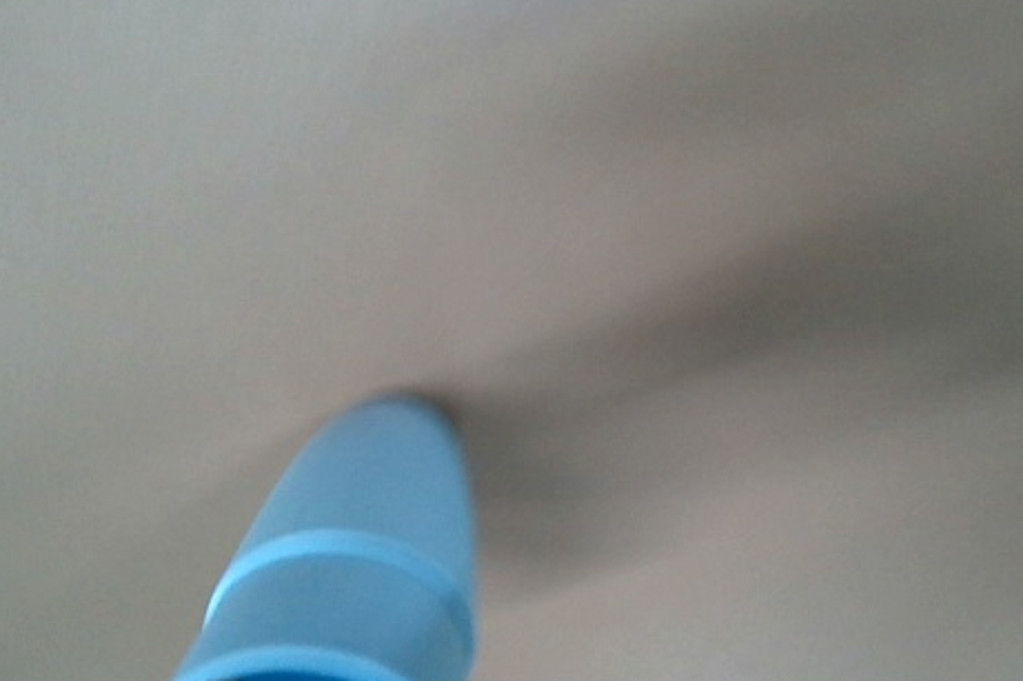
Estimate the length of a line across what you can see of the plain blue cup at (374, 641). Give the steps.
Real span ≈ 6.7 cm
Endpoints: (201, 633), (474, 647)
Span in the image = √((474 - 201)² + (647 - 633)²) = 273 px
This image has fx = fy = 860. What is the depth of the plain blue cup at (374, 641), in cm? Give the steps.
Depth = focal length · real span / span in the image = 860 · 6.7 / 273 = 21.1 cm
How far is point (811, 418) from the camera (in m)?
0.338
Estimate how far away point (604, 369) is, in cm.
33.1
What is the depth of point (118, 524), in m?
0.370
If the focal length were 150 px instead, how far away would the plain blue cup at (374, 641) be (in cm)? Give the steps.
Depth = focal length · real span / span in the image = 150 · 6.7 / 273 = 3.7 cm
